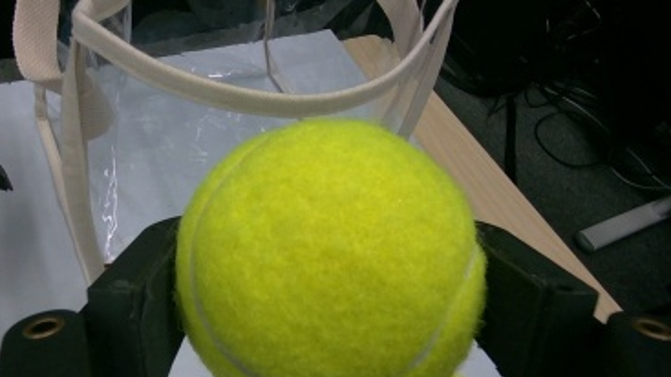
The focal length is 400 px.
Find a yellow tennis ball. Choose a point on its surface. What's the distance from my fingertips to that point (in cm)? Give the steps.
Where the fingertips would meet: pixel (319, 242), depth ≈ 11.2 cm
Yellow tennis ball: pixel (330, 275), depth ≈ 6.5 cm
Ahead = object depth - fingertip depth = 6.5 - 11.2 = -4.7 cm
Right of the fingertips ≈ -0.2 cm
Down from the fingertips ≈ 0.3 cm
Total distance = √(ahead² + right² + down²) = √((-4.7)² + (-0.2)² + 0.3²) = 4.7 cm
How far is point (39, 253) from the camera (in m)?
0.308
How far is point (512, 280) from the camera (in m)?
0.076
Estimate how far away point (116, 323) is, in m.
0.067
